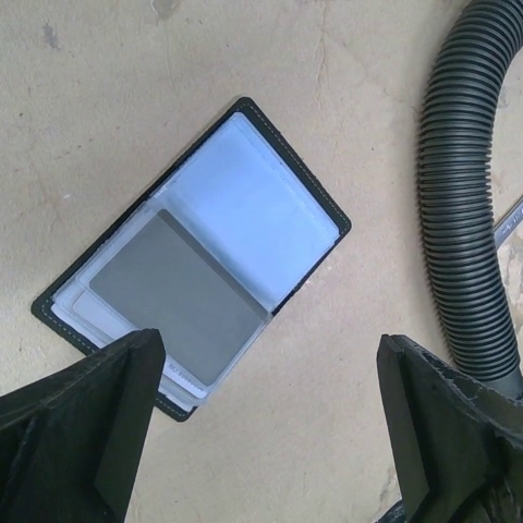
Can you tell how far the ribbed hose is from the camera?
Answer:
The camera is 0.298 m from the ribbed hose.
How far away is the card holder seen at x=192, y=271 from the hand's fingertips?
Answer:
That's about 0.115 m.
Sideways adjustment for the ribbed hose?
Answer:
0.137 m to the right or so.
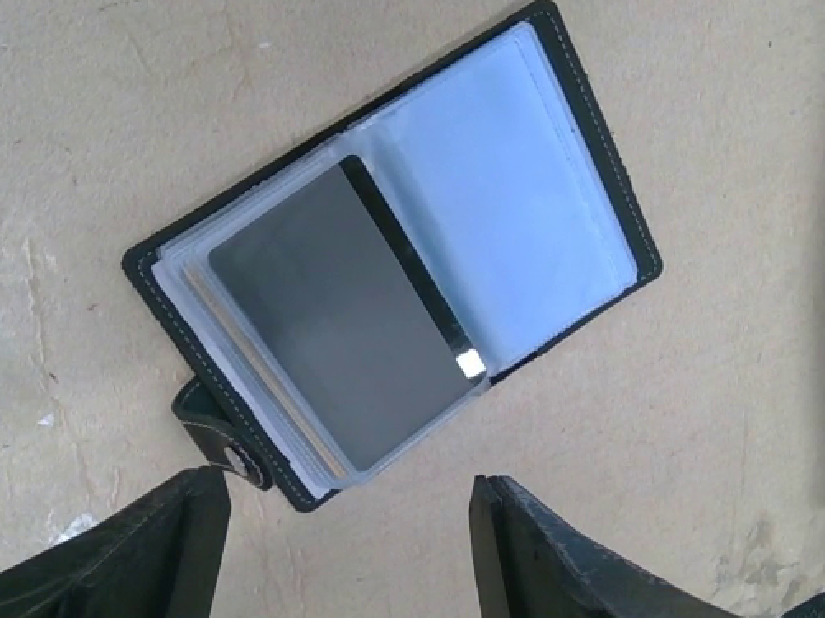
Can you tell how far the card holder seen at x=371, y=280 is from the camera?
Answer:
The camera is 0.220 m from the card holder seen at x=371, y=280.
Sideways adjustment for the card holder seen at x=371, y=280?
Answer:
0.004 m to the right or so.
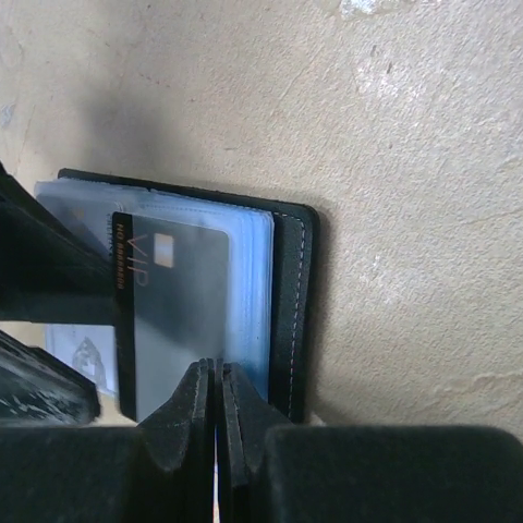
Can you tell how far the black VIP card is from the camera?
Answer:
The camera is 0.163 m from the black VIP card.
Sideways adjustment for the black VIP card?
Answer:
0.015 m to the left or so.
